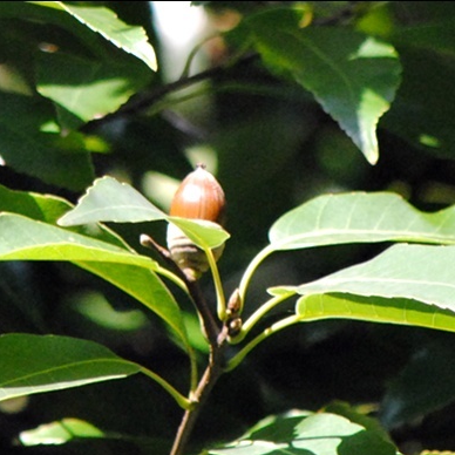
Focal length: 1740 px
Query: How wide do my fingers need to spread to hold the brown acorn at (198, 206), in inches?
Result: Best guess: 0.4in.
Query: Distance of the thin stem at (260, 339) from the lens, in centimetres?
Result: I'd estimate 33.2cm.
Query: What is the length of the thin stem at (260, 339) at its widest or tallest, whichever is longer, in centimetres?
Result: Around 1.7cm, longest side.
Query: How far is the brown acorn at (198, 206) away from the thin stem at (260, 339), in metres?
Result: Around 0.030m.
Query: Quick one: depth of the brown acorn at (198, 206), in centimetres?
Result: 32.0cm.
